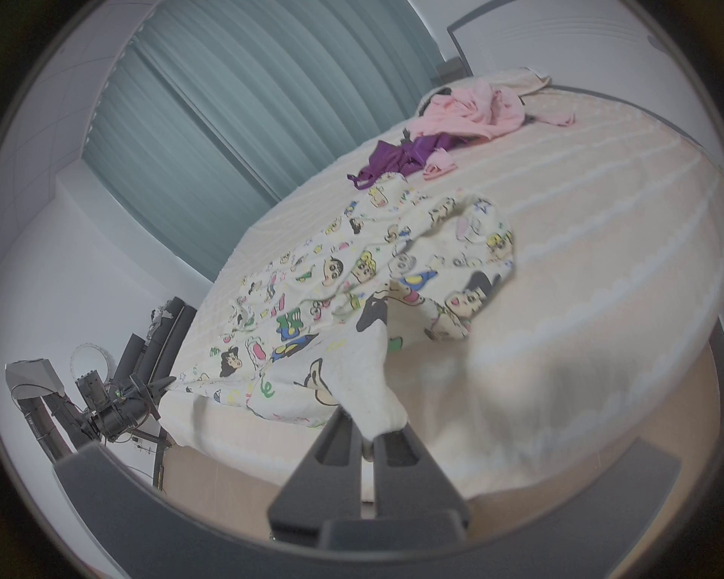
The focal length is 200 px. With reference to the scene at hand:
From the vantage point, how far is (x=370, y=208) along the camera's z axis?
34.6 centimetres

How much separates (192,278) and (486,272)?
9.440 ft

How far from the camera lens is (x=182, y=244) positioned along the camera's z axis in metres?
1.695

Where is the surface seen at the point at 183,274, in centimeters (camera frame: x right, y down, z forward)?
(-217.7, -18.3, 187.2)

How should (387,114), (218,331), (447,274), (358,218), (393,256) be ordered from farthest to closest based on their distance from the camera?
(387,114), (218,331), (358,218), (393,256), (447,274)

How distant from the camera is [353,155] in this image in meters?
0.921

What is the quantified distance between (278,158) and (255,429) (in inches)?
67.49

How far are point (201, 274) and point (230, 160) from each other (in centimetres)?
155.8

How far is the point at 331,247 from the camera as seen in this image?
0.362 meters

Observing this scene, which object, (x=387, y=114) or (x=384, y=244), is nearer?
(x=384, y=244)

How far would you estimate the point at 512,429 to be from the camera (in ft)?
0.308

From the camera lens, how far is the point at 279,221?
852 millimetres

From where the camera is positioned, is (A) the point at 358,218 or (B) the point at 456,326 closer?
(B) the point at 456,326

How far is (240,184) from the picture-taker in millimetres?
1395

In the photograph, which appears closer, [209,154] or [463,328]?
[463,328]

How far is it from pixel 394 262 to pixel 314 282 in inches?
5.61

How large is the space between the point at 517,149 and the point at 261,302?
61.4 centimetres

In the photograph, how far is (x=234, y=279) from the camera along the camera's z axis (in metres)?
0.702

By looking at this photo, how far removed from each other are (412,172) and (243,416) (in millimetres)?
560

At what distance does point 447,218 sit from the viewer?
0.230m

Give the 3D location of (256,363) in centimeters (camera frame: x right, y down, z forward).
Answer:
(-16.4, 11.5, 27.3)

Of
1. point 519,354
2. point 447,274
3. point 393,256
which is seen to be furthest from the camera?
point 393,256

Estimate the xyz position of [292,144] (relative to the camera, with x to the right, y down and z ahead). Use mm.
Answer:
(-521, -1102, 1230)
